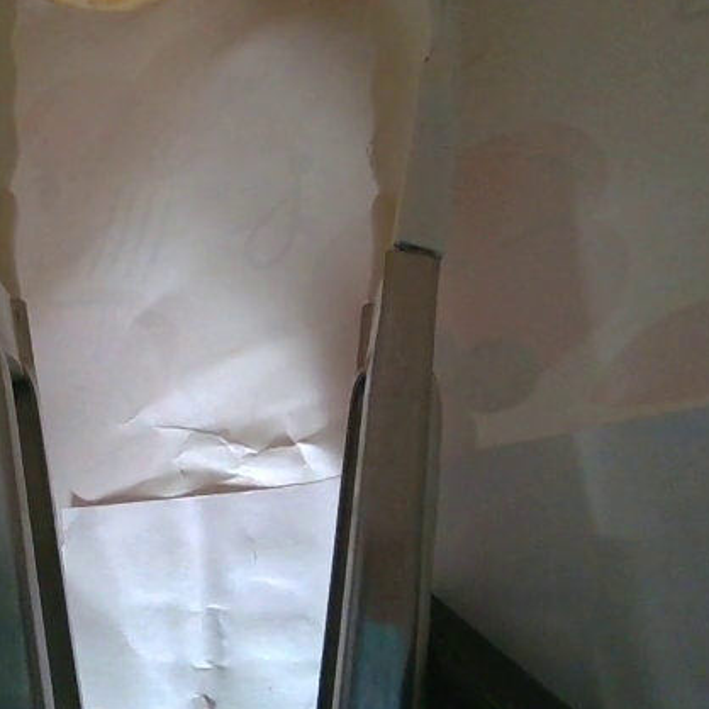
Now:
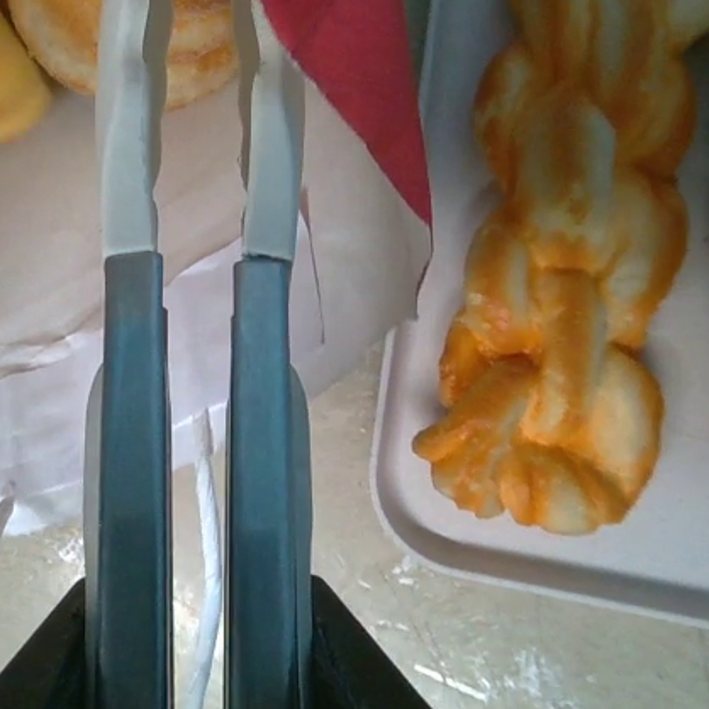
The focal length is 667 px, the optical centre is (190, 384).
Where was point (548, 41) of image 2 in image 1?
out of view
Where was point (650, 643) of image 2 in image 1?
out of view
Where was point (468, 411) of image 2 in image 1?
out of view
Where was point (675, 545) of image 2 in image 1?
out of view
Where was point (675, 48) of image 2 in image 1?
out of view
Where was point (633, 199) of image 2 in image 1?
out of view
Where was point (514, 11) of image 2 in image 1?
out of view
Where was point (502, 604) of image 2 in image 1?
out of view
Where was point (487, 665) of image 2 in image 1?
out of view
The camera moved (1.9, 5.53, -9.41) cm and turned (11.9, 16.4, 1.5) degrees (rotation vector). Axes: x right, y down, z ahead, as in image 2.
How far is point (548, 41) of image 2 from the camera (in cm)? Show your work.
In image 1: out of view, so can't triangulate
Estimated depth ≈ 20.9 cm
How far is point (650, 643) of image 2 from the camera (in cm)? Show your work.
In image 1: out of view, so can't triangulate
Estimated depth ≈ 22.5 cm
